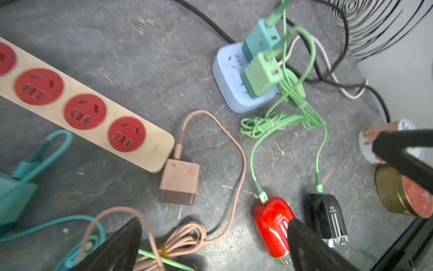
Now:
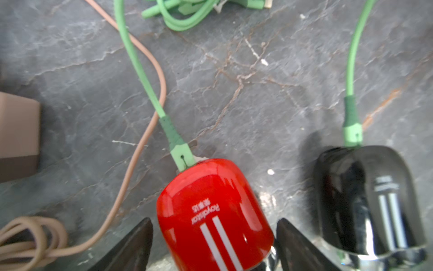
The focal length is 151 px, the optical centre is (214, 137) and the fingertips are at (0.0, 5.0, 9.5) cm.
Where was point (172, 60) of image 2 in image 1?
[247, 149]
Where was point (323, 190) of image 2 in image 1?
[311, 214]
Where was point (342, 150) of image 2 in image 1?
[316, 195]
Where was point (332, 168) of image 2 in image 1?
[313, 203]
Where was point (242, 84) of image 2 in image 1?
[275, 161]
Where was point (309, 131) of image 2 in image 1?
[301, 185]
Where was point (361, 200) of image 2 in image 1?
[325, 216]
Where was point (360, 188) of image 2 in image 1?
[324, 212]
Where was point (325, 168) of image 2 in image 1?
[311, 203]
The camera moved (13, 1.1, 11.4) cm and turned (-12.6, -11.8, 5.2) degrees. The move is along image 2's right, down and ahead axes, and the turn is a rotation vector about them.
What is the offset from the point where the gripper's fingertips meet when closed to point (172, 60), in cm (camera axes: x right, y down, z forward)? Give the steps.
Match in image 1: (247, 149)
Lens distortion: small
Corrected for the turn = (247, 149) rotated by (12.6, 11.8, -5.2) degrees = (282, 110)
Parallax in x = 282 − 172 = 110 px
Pixels from centre = 282 − 214 = 68 px
Depth = (focal length × move right − pixels from centre × move ahead) / parallax = (151 × 13 − 68 × 11.4) / 110 = (1963 − 775.2) / 110 = 1187.8 / 110 = 10.8 cm
Right of the camera ≈ -3.0 cm
Down from the camera ≈ -5.0 cm
Offset = (right, down, depth) − fingertips = (-3.0, -5.0, 10.8) − (0.0, 5.0, 9.5) = (-3.0, -10.0, 1.3) cm
Between the fingers? no
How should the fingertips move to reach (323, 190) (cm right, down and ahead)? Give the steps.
Match in image 1: (311, 214)
Lens distortion: small
Corrected for the turn = (311, 214) rotated by (12.6, 11.8, -5.2) degrees = (357, 174)
Parallax in x = 357 − 323 = 34 px
Pixels from centre = 357 − 214 = 143 px
Depth = (focal length × move right − pixels from centre × move ahead) / parallax = (151 × 13 − 143 × 11.4) / 34 = (1963 − 1630.2) / 34 = 332.8 / 34 = 9.8 cm
Right of the camera ≈ 7.1 cm
Down from the camera ≈ 3.2 cm
Offset = (right, down, depth) − fingertips = (7.1, 3.2, 9.8) − (0.0, 5.0, 9.5) = (7.1, -1.8, 0.3) cm
Between the fingers? no
